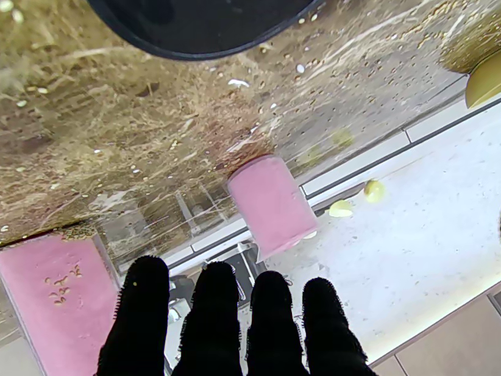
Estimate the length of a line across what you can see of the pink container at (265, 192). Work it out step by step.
Physical span ≈ 5.5 cm
Edges: (242, 217), (300, 190)
Span in the image = sqrt((300 - 242)^2 + (217 - 190)^2) = 64 px
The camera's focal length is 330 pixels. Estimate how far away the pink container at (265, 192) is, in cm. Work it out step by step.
Distance = focal length * physical span / span in the image = 330 * 5.5 / 64 = 28.4 cm
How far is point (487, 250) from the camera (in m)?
0.658
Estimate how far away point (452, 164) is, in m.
0.669
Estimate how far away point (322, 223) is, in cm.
66.3
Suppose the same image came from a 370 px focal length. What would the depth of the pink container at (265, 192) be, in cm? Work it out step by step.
Distance = focal length * physical span / span in the image = 370 * 5.5 / 64 = 31.8 cm
